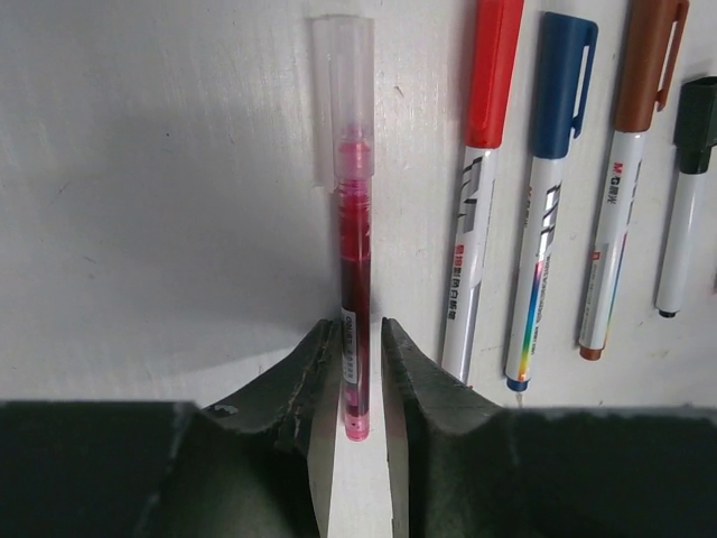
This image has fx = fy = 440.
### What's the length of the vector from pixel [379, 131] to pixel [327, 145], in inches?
They're about 0.6 inches apart.

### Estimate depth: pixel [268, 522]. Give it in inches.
About 2.1 inches from the camera.

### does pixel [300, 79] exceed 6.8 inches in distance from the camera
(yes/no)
no

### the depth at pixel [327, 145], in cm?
Pixel [327, 145] sits about 12.4 centimetres away.

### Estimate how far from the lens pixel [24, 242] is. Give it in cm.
Somewhere near 11.0 centimetres.

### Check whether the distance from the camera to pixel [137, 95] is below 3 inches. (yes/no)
no

